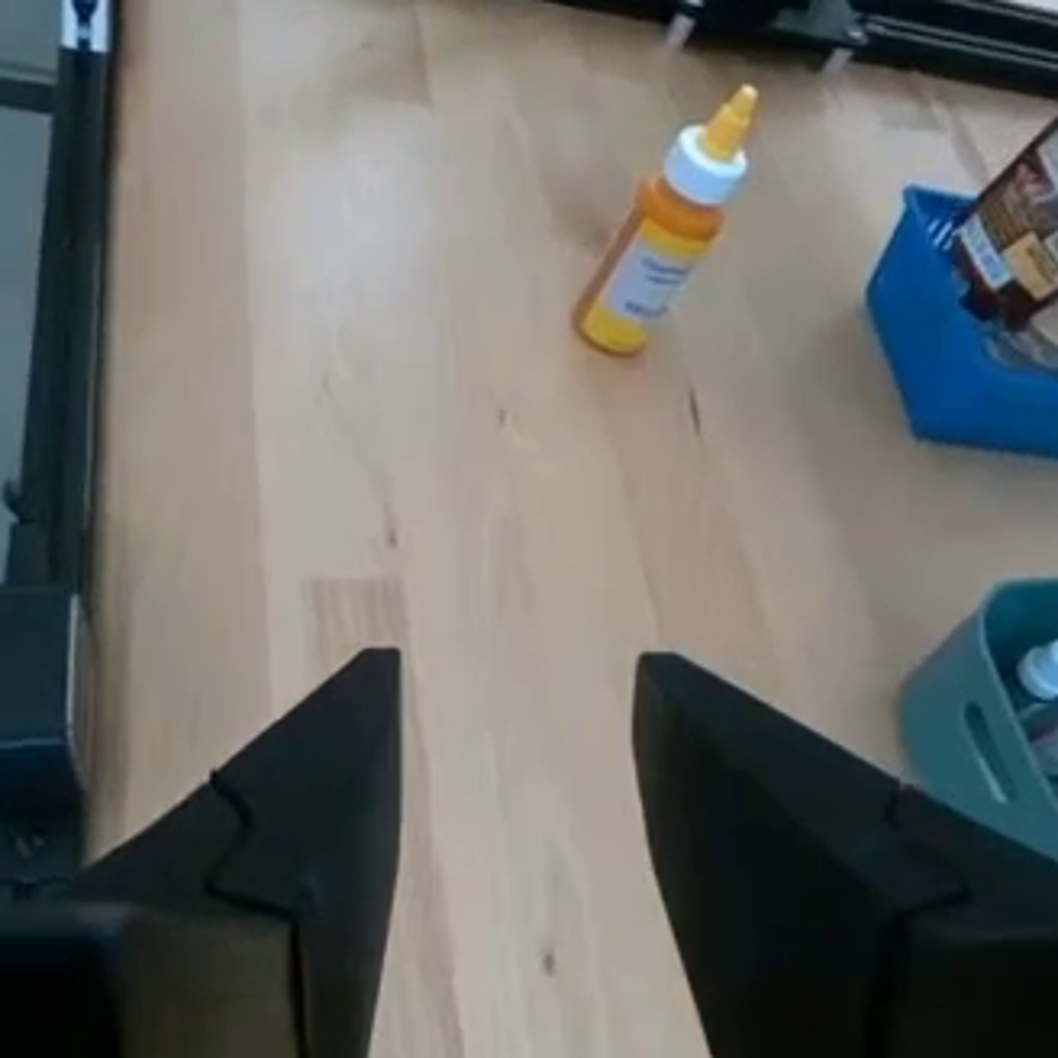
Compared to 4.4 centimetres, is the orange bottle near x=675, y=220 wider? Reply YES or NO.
NO
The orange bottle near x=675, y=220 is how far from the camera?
38.8 centimetres
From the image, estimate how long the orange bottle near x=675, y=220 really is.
11.5 centimetres
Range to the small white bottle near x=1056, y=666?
36.4 centimetres
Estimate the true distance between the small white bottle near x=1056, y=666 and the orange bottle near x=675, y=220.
20.8 centimetres
